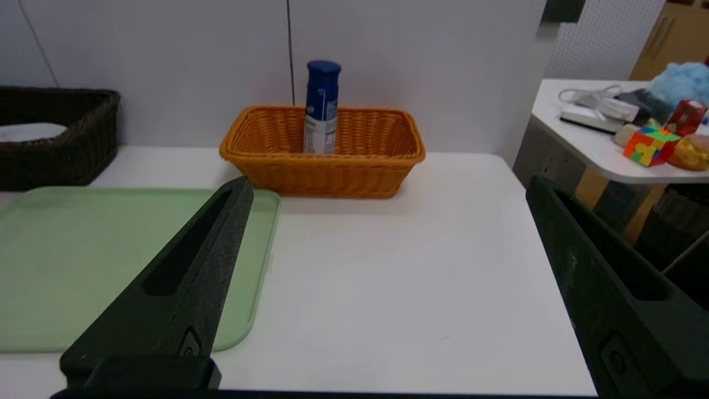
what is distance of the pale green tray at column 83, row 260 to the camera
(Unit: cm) 43.1 centimetres.
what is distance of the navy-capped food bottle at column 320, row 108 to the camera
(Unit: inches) 20.3 inches.
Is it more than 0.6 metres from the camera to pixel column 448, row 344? No.
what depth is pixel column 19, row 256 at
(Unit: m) 0.433 metres.
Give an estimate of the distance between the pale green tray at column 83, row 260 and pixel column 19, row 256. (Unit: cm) 7.9 centimetres.
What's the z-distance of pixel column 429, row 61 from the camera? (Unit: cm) 61.2 centimetres.
